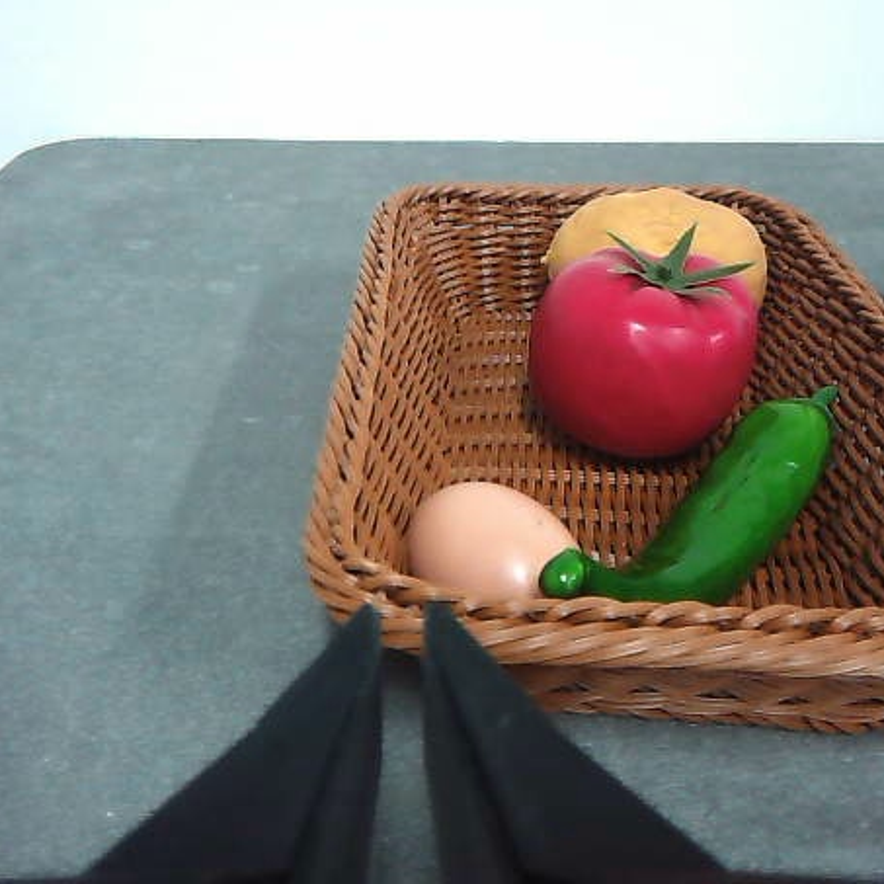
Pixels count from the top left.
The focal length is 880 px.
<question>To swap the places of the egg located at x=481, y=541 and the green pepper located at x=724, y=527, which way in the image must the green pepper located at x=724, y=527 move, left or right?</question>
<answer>left</answer>
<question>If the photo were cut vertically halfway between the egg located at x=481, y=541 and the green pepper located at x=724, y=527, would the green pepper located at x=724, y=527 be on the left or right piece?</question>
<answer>right</answer>
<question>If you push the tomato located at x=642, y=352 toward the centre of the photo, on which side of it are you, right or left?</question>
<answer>right</answer>
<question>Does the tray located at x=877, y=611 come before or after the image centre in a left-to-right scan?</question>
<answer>after</answer>
